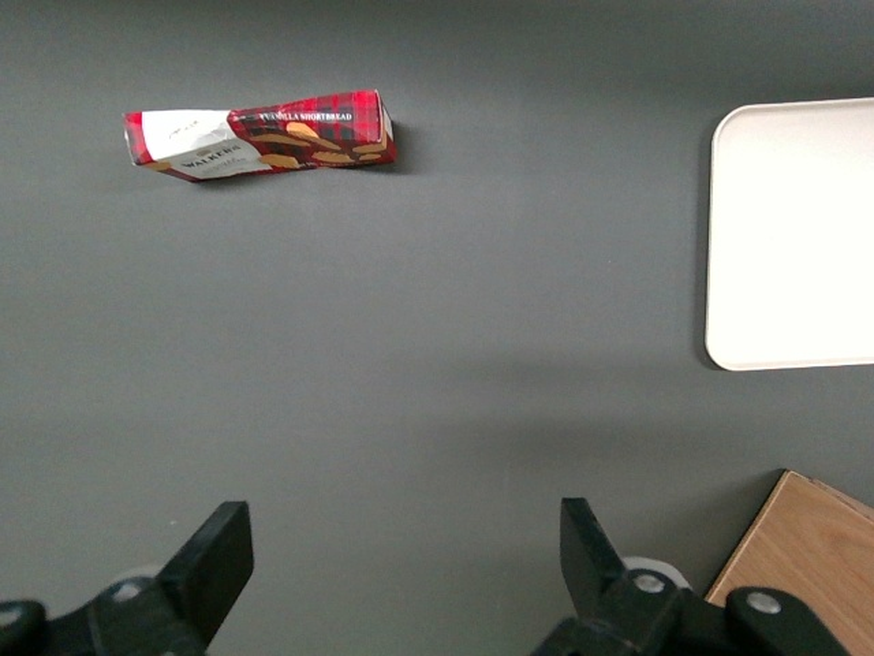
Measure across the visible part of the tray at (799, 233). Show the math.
Physical span ≈ 27.0 cm
Edge pixels: (789, 103), (789, 368)
Apparent span = 368 - 103 = 265 px
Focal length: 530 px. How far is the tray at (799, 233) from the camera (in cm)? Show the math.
Distance from the camera = focal length · physical span / apparent span = 530 · 27.0 / 265 = 54.0 cm
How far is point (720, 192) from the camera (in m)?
0.534
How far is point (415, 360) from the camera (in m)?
0.569
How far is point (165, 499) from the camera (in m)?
0.600
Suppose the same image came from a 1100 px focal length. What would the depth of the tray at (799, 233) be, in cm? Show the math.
Distance from the camera = focal length · physical span / apparent span = 1100 · 27.0 / 265 = 112.1 cm
